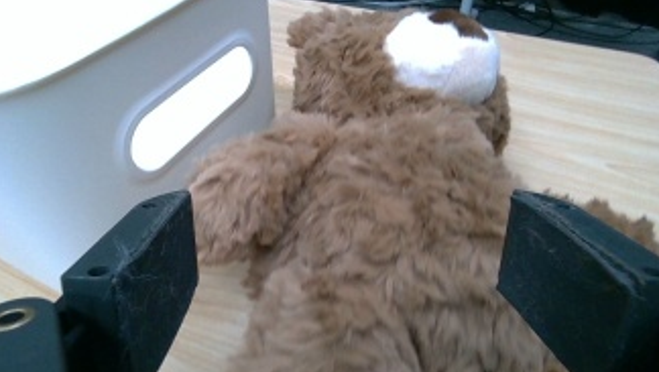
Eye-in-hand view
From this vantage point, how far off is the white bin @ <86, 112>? It's roughly 15.2 centimeters from the lens.
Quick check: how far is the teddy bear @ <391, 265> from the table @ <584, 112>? ~30.3 centimeters
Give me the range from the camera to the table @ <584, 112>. Close to 36.6 centimeters.
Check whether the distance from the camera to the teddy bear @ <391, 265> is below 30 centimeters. yes
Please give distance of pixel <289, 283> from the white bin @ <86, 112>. Just about 9.3 centimeters.
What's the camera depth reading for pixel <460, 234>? It's roughly 14.5 centimeters from the lens.
